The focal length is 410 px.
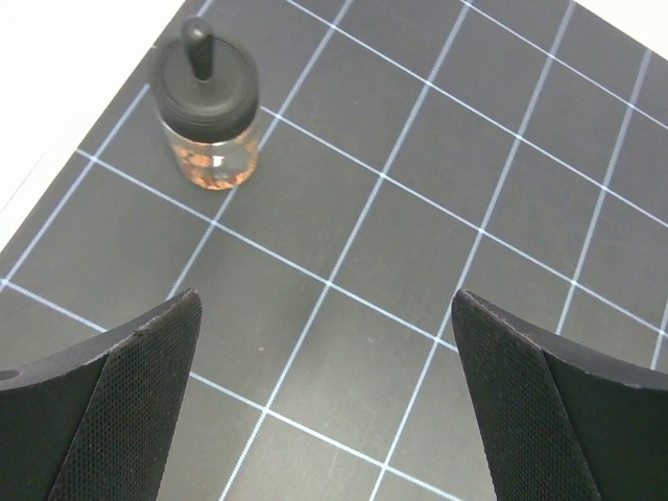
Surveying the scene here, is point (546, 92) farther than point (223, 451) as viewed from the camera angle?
Yes

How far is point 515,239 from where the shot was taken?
14.85 inches

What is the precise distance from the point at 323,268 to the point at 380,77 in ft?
0.618

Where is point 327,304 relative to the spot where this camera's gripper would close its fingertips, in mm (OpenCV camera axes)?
(-3, 23, 182)

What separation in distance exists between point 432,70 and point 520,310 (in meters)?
0.240

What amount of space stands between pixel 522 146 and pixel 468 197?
0.084m

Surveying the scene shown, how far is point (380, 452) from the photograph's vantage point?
31.8 cm

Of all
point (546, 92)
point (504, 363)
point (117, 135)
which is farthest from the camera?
point (546, 92)

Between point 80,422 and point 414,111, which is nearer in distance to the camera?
point 80,422

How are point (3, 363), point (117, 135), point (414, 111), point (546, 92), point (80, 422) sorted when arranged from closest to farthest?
point (80, 422), point (3, 363), point (117, 135), point (414, 111), point (546, 92)

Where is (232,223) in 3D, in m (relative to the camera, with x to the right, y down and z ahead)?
(-0.082, -0.023, 0.327)

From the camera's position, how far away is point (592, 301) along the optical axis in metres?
0.383

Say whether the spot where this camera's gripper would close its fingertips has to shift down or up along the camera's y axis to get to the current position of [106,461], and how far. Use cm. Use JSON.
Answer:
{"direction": "down", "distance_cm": 2.7}

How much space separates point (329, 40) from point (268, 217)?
0.179 metres

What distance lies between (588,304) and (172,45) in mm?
398

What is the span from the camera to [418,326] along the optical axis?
13.51 inches

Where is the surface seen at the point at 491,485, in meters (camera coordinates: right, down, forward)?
(0.128, 0.191, 0.331)

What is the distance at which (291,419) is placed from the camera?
30.9 centimetres

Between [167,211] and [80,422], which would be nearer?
[80,422]

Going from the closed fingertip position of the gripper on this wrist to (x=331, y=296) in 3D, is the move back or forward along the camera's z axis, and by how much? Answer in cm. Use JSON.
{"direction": "forward", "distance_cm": 18.3}

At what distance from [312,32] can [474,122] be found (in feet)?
0.569

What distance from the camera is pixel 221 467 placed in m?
0.294

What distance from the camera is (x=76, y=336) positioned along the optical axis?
29.0cm

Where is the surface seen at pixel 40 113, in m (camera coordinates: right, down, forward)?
(-0.228, -0.108, 0.313)

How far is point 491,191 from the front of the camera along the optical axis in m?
0.381

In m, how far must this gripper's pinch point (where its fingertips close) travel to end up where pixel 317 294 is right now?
0.182

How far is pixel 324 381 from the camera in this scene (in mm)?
319
